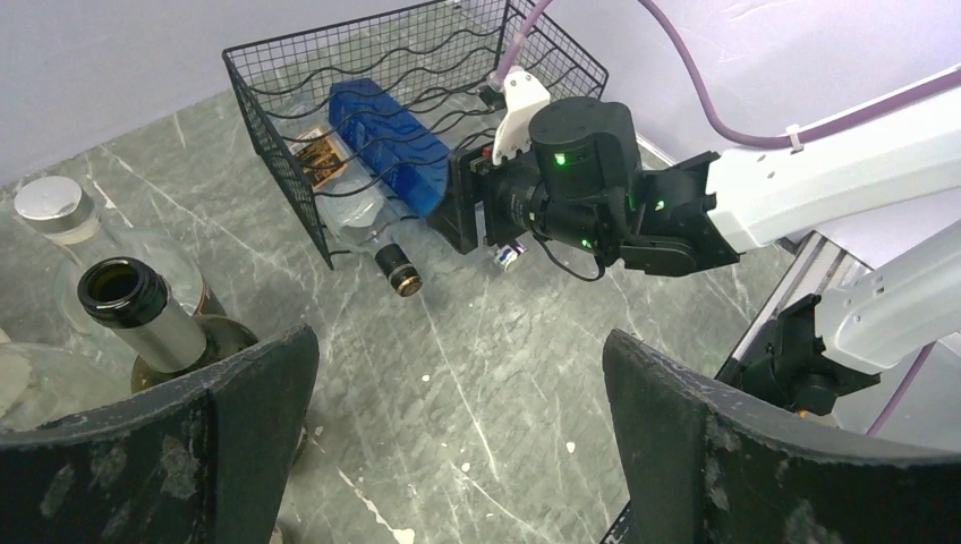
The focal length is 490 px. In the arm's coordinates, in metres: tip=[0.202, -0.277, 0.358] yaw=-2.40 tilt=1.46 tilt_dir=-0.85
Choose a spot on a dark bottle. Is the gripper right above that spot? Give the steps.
Dark bottle: pixel (178, 340)
Going straight down, the gripper lands at: (405, 501)
Error right in the picture ≈ -0.123 m
Error up in the picture ≈ 0.033 m
Picture right, in the arm's axes = (cos(yaw), sin(yaw)) = (cos(-2.40), sin(-2.40)) = (-0.737, -0.675)
Picture up, in the arm's axes = (-sin(yaw), cos(yaw)) = (0.675, -0.737)
Move = error right × picture right + error up × picture up = -0.123 × (-0.737, -0.675) + 0.033 × (0.675, -0.737) = (0.113, 0.059) m
New position = tip + move = (0.202, -0.277) + (0.113, 0.059) = (0.315, -0.218) m
Length of the move = √(0.113² + 0.059²) = 0.127 m
Lined up (within 0.02 m)? 0.127 ≥ 0.02, so no
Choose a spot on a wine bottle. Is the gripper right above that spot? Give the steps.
Wine bottle: pixel (54, 204)
Going straight down, the gripper lands at: (405, 501)
Error right in the picture ≈ -0.221 m
Error up in the picture ≈ 0.117 m
Picture right, in the arm's axes = (cos(yaw), sin(yaw)) = (cos(-2.40), sin(-2.40)) = (-0.737, -0.675)
Picture up, in the arm's axes = (-sin(yaw), cos(yaw)) = (0.675, -0.737)
Move = error right × picture right + error up × picture up = -0.221 × (-0.737, -0.675) + 0.117 × (0.675, -0.737) = (0.242, 0.063) m
New position = tip + move = (0.202, -0.277) + (0.242, 0.063) = (0.444, -0.214) m
Length of the move = √(0.242² + 0.063²) = 0.250 m
Lined up (within 0.02 m)? 0.250 ≥ 0.02, so no
